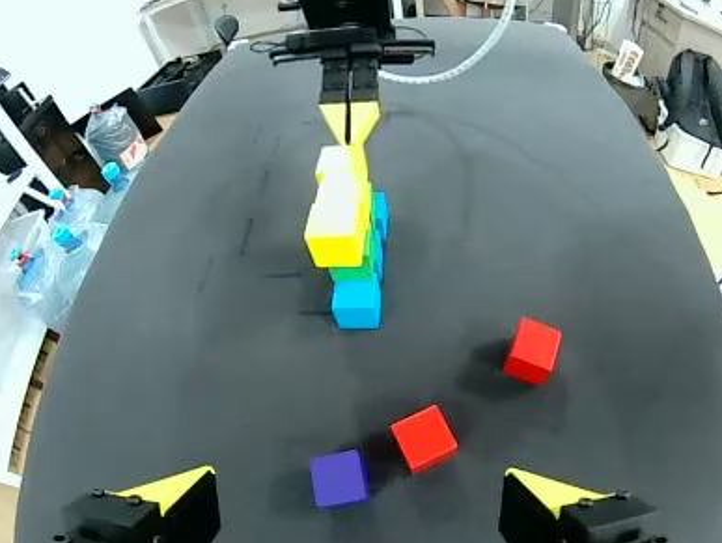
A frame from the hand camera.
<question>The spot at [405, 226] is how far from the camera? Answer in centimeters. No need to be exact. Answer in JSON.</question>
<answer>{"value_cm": 35}</answer>
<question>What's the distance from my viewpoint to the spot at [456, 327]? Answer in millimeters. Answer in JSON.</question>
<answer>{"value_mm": 282}</answer>
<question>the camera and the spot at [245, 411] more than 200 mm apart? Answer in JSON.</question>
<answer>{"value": true}</answer>
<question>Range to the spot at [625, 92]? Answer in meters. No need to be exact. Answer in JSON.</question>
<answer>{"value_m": 1.44}</answer>
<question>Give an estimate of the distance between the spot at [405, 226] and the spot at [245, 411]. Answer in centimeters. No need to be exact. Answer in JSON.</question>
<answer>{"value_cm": 20}</answer>
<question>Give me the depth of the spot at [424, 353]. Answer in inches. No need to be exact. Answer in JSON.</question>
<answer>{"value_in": 11}</answer>
